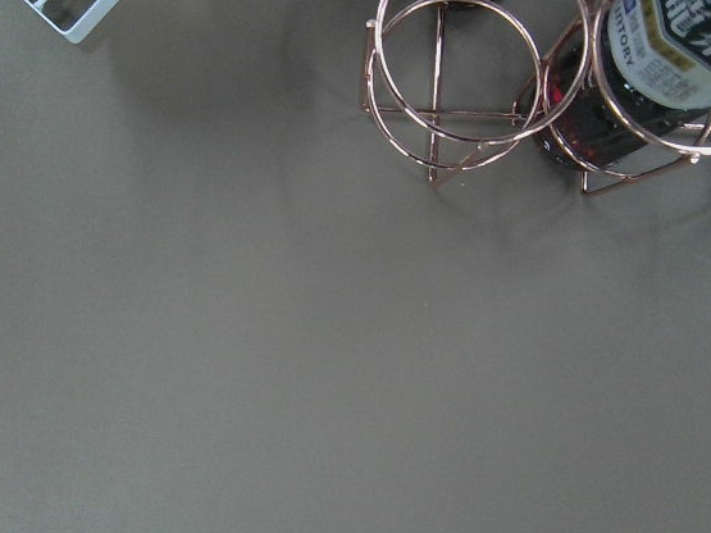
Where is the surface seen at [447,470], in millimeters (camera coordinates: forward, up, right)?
(351, -121, 54)

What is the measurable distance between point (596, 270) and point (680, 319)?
58 mm

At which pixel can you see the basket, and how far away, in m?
[464, 60], 0.358 m

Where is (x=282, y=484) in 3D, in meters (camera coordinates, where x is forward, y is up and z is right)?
(0.349, -0.129, -0.043)

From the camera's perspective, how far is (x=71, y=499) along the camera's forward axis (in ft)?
1.134

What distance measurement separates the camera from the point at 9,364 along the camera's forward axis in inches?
13.63

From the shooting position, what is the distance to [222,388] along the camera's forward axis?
349 millimetres

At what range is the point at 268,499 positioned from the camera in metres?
0.348

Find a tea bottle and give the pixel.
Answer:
(674,33)

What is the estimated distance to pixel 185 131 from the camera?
0.352m

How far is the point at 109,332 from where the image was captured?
34.8 cm

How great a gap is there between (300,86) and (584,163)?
0.165m

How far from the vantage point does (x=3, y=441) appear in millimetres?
345

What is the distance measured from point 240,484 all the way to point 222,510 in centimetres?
1.9

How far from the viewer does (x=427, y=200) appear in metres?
0.355

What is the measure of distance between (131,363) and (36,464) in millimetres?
83
